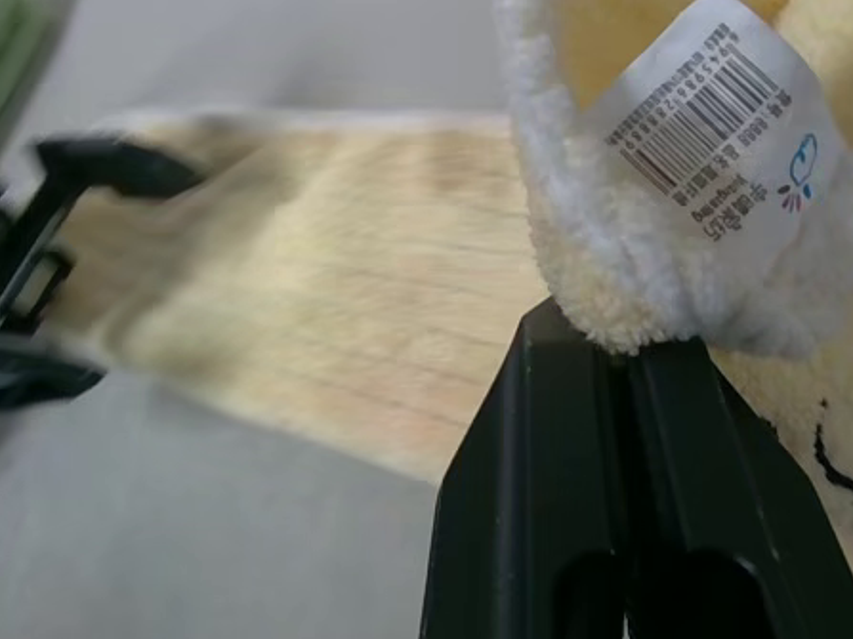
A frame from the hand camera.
the white tag width (real)	2.7 cm.
the white tag observed depth	8.8 cm.
